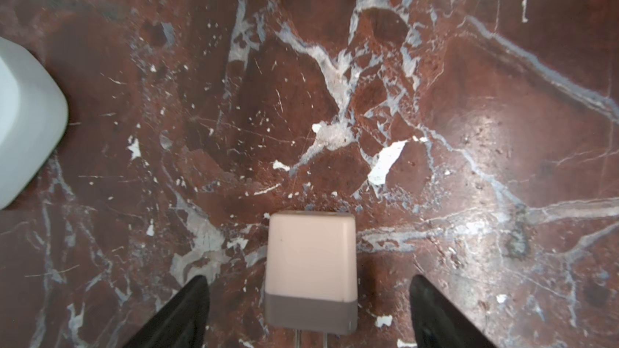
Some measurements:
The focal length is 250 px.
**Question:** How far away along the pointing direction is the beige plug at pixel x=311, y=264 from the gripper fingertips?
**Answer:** Around 15 millimeters to go.

